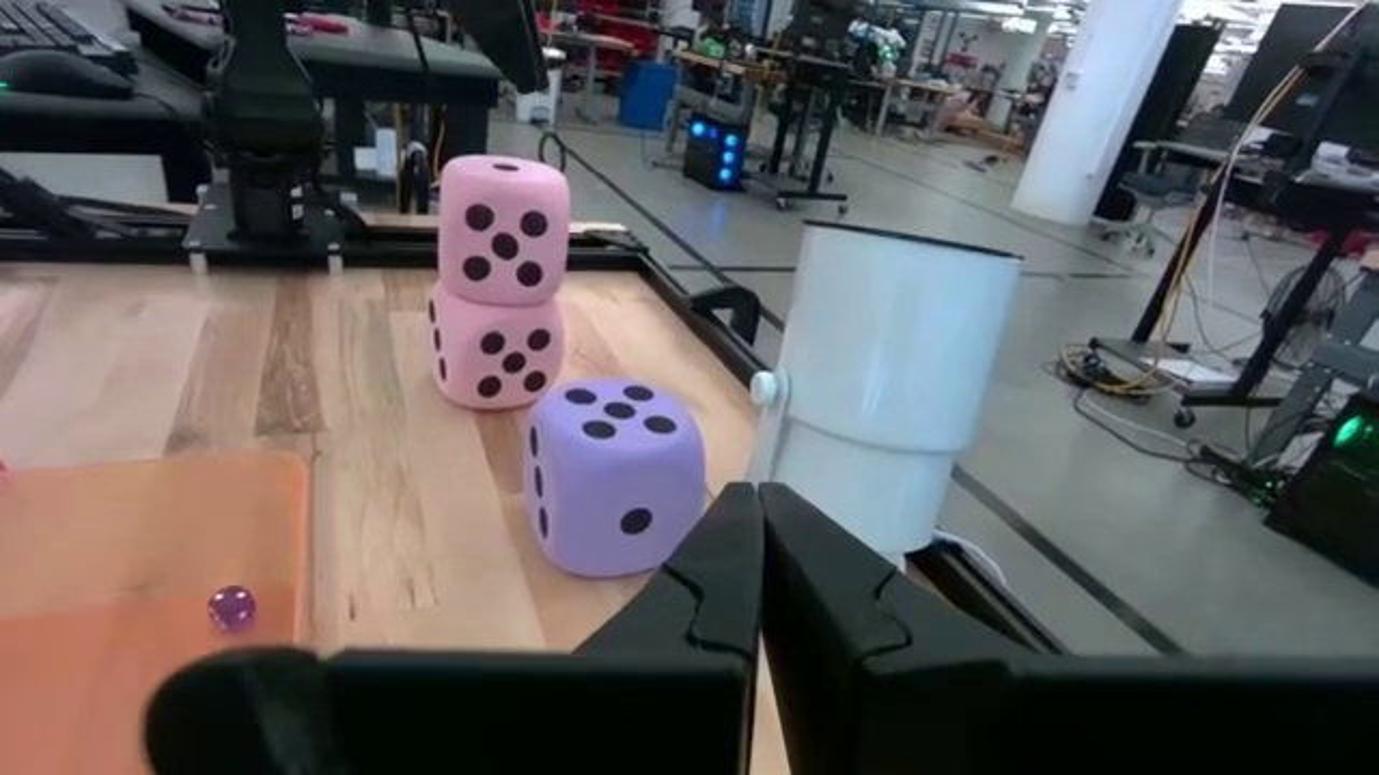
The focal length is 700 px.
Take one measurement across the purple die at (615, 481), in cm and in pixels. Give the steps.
Real span: about 10.5 cm
Endpoints: (615, 379), (615, 575)
Span in the image = 575 - 379 = 196 px
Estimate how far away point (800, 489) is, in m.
0.353
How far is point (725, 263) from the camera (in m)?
3.548
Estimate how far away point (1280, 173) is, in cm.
246.2
